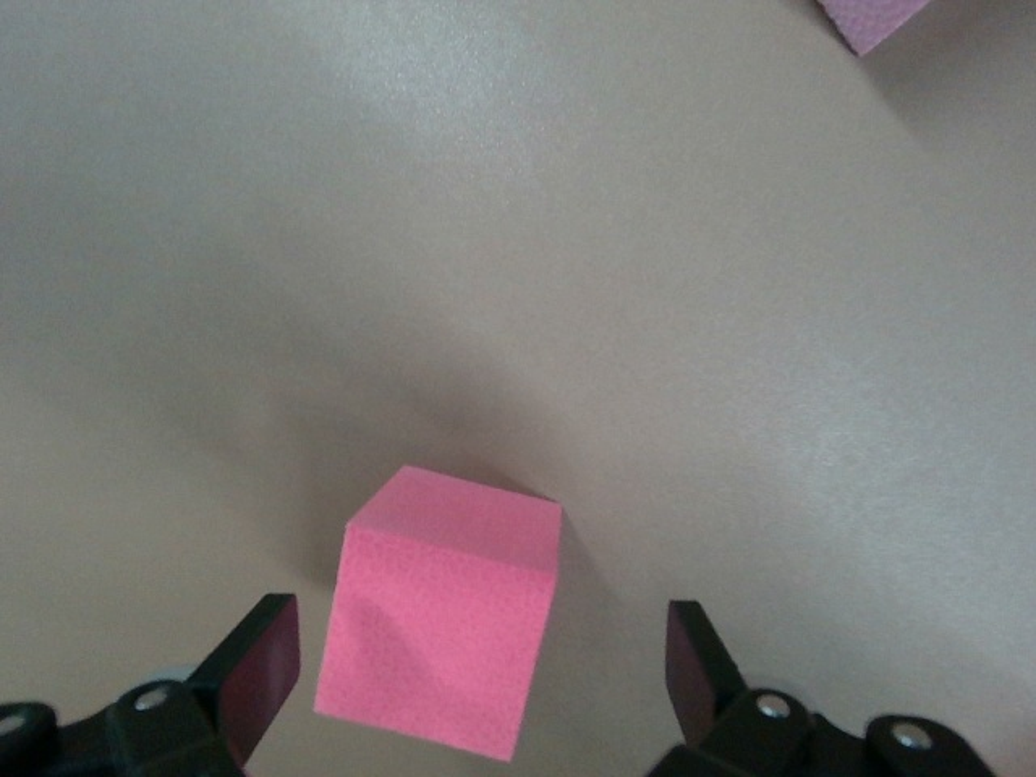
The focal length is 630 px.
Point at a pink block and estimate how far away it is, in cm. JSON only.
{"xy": [447, 573], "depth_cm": 17.1}
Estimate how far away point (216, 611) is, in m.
0.243
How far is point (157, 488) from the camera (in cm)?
23.7
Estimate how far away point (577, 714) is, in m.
0.239
